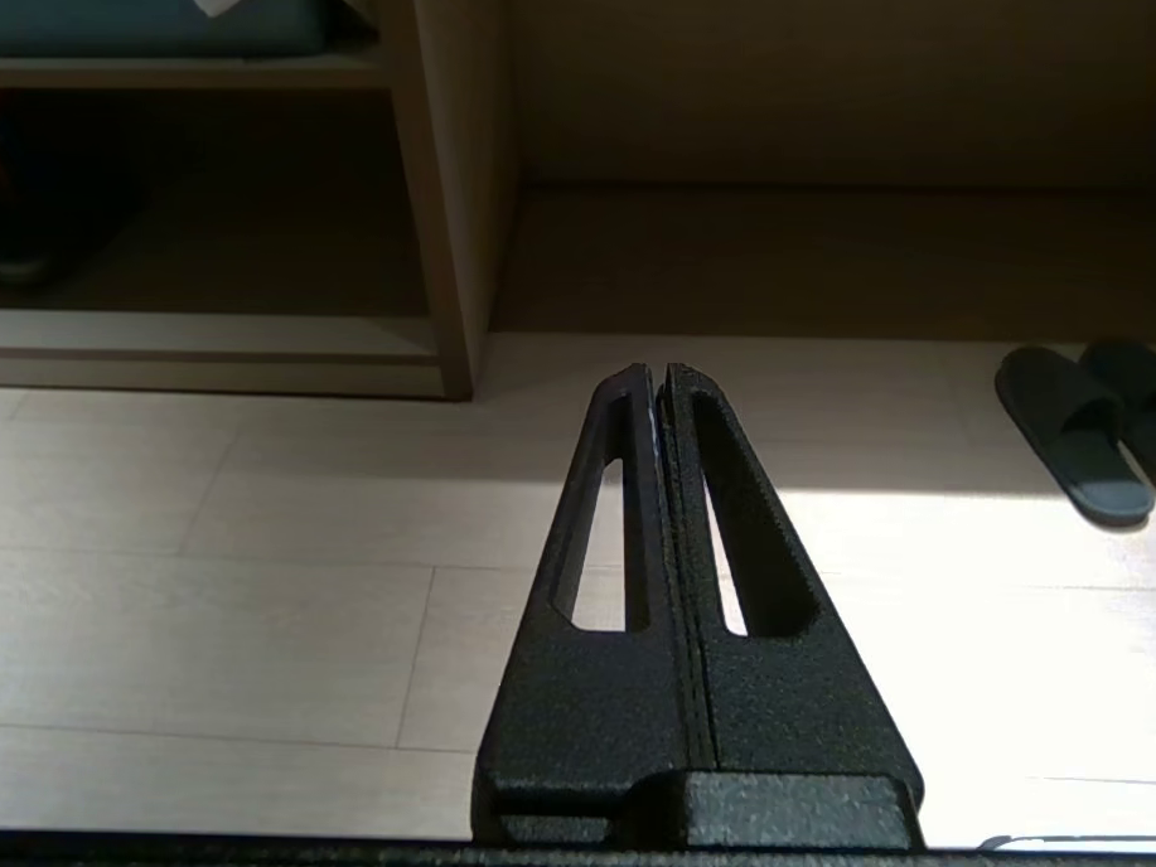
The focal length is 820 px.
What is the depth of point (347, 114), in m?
1.307
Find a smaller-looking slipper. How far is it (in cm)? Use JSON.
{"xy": [1065, 411], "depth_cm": 95.6}
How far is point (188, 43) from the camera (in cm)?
76.8
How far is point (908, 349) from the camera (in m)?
1.099
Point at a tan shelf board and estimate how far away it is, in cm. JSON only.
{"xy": [348, 68], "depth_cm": 75.7}
